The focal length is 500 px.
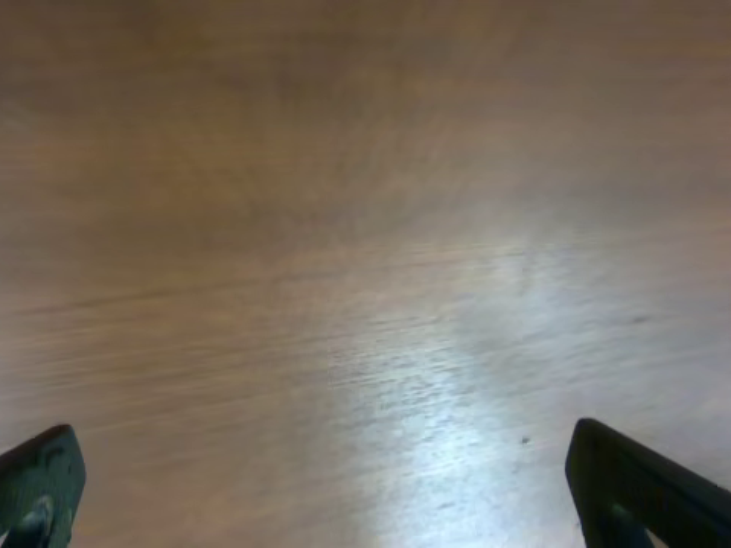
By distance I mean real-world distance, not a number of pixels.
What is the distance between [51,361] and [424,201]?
0.139 metres

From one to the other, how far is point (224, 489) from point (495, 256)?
0.143 m

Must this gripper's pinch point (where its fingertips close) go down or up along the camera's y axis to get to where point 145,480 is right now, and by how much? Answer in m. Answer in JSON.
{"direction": "down", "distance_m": 0.044}

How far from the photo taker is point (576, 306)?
8.92 inches

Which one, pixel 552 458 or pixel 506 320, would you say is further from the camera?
pixel 552 458

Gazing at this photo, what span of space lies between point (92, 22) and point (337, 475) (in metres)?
0.187

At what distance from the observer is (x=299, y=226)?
169 millimetres

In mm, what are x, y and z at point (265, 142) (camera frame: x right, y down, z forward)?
(-32, -42, 156)

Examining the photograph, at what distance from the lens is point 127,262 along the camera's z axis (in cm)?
15.3

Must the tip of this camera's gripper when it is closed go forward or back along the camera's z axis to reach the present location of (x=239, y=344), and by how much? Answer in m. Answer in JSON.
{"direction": "forward", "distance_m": 0.081}

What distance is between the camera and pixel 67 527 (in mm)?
86

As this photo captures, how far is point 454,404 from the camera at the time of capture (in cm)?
22.1

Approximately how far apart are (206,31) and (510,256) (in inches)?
5.46

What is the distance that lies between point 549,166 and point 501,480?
0.152 metres

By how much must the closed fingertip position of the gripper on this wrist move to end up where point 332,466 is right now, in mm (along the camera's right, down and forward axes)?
(-6, 48, 114)

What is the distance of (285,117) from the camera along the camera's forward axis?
0.156m

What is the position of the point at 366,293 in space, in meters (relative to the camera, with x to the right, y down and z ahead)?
(0.000, 0.007, 0.187)

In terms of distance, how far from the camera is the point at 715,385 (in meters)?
0.282

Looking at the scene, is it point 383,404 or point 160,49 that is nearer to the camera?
point 160,49

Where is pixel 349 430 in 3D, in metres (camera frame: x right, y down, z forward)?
(-0.007, 0.065, 0.205)

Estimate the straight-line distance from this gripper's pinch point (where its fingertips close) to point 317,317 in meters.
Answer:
0.091

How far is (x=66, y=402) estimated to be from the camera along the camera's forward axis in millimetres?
160

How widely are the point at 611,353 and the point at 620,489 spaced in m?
0.179

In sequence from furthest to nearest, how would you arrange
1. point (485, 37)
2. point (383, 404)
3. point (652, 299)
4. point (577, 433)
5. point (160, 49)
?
1. point (652, 299)
2. point (383, 404)
3. point (485, 37)
4. point (160, 49)
5. point (577, 433)

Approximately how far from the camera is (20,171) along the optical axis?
134 millimetres

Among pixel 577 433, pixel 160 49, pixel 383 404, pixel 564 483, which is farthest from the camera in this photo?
pixel 564 483
